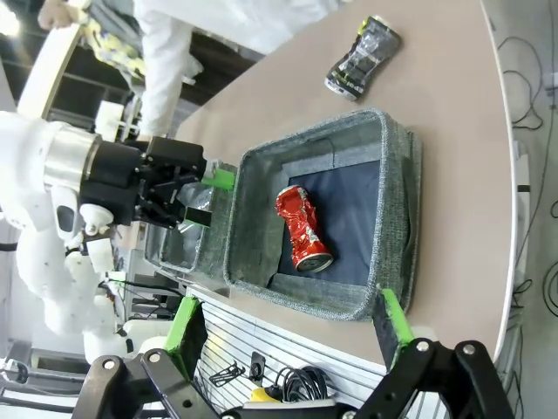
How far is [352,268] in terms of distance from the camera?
1.287 ft

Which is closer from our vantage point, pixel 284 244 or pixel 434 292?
pixel 434 292

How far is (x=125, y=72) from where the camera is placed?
1.429 meters

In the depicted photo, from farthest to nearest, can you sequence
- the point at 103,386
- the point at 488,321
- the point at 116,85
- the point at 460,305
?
the point at 116,85
the point at 460,305
the point at 488,321
the point at 103,386

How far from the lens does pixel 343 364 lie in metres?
0.541

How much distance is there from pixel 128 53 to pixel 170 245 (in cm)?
108.6

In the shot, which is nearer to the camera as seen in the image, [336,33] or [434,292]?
[434,292]

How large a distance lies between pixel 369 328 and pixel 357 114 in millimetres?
253

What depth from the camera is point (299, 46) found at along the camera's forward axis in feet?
2.012

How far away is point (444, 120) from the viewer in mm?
326

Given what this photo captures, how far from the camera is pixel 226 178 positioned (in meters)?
0.374

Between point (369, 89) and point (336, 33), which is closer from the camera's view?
point (369, 89)

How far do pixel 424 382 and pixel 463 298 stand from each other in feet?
0.761

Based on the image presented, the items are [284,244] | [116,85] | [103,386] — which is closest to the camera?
[103,386]

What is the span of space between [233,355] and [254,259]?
18.29 inches

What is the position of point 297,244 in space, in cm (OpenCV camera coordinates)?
(2.4, 3.8, 41.8)

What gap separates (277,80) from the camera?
2.157 ft

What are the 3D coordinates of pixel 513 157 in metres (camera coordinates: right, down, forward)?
(0.236, -0.059, 0.252)

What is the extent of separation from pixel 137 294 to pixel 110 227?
2221 mm

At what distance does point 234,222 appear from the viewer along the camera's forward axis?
50.6 cm

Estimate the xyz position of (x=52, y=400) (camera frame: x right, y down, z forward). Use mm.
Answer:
(-2695, 2184, 2579)

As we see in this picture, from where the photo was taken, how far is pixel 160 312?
8.106ft

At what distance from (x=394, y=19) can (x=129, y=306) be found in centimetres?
243.8
